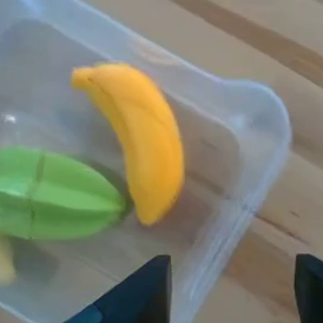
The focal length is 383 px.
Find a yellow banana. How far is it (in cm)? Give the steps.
Position in the image: (136, 132)
Endpoints: (106, 64), (174, 202)
Size in the image = sqrt((174 - 106)**2 + (202 - 64)**2) = 154 px
True size ~ 8.7 cm
Distance from the camera = focal length * true size / size in the image = 383 * 8.7 / 154 = 21.6 cm
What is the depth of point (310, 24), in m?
0.240
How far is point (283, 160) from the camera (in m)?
0.243
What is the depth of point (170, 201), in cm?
21.8
